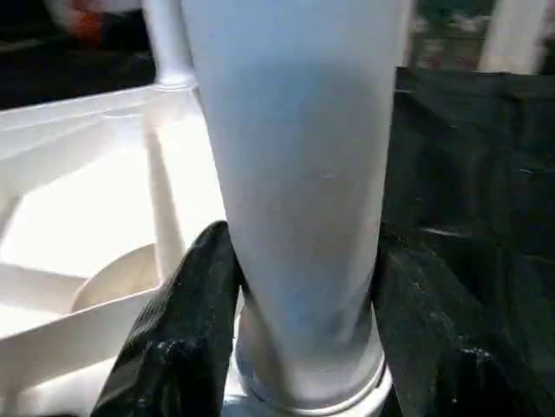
The camera depth at point (258, 80) is 5.1 centimeters.
Point (336, 81) appears at a camera distance of 5.0 centimeters.
Point (297, 111) sits 5.2 centimeters from the camera.
